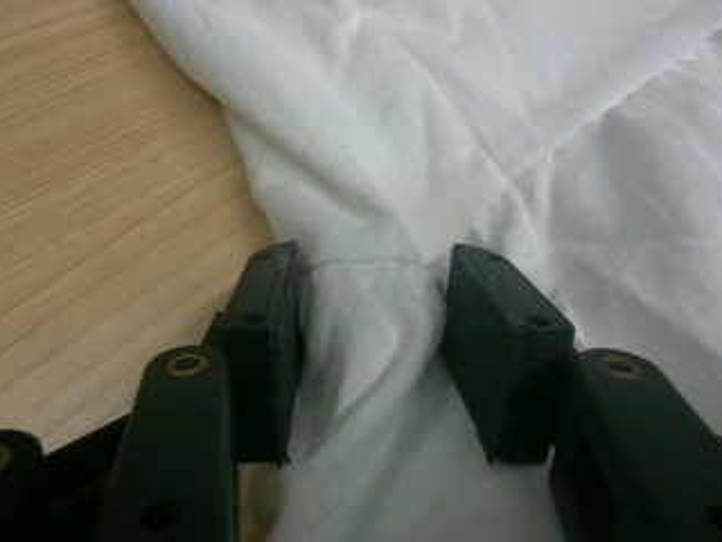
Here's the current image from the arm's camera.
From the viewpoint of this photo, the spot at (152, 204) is 132 mm away.
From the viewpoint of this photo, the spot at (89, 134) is 135 mm away.
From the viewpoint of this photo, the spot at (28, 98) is 136 mm away.
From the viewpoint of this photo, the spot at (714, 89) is 200 mm away.
